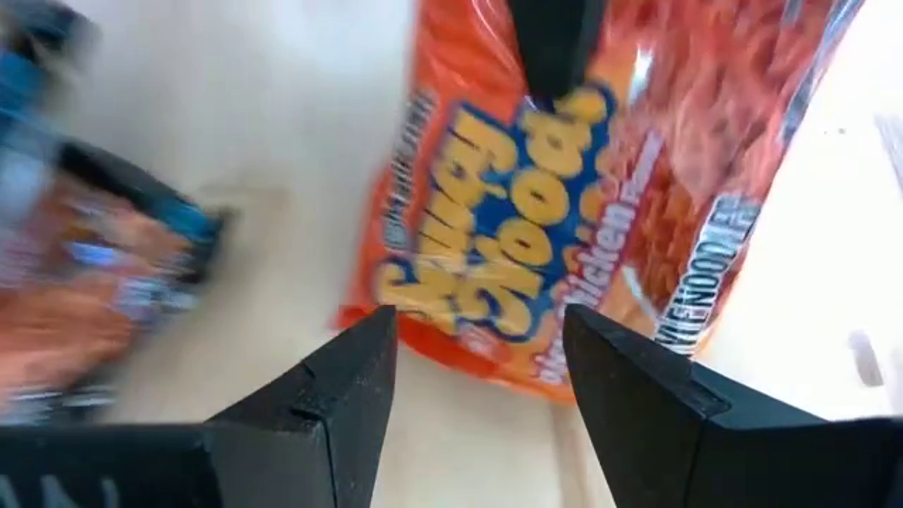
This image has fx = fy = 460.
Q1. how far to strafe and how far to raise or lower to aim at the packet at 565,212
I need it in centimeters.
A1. About 2.1 cm to the right and 2.3 cm up.

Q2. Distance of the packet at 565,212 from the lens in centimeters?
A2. Roughly 12.3 cm from the viewpoint.

